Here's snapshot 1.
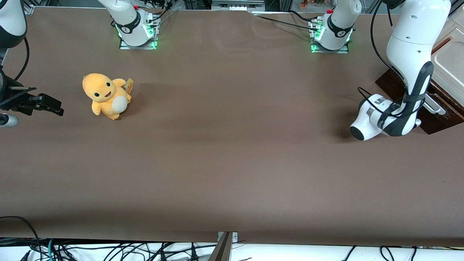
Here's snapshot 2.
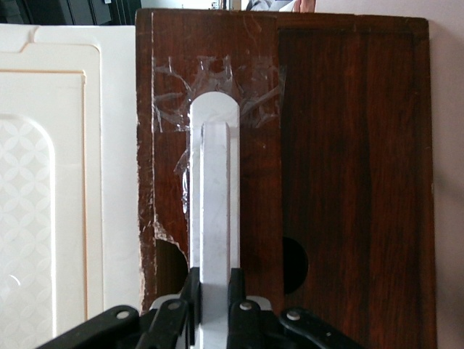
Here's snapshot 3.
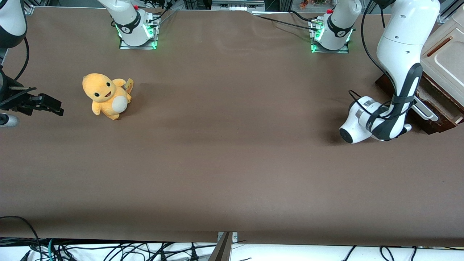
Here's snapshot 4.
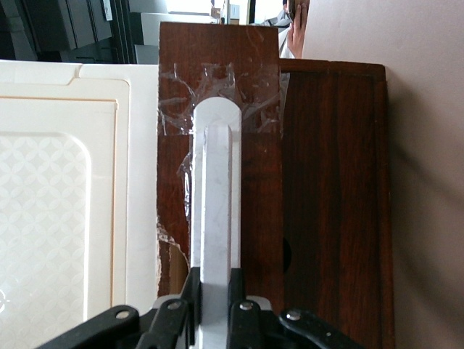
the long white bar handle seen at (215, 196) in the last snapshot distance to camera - 139 mm.
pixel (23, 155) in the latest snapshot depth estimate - 249 mm.
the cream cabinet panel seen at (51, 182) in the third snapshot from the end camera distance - 200 mm.
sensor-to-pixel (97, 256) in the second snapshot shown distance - 201 mm.
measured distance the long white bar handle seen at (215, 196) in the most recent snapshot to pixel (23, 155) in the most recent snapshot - 212 mm.
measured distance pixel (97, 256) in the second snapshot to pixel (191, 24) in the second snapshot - 169 mm.
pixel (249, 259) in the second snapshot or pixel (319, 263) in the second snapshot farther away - Pixel (319, 263) in the second snapshot.
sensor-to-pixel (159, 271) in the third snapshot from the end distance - 189 mm.
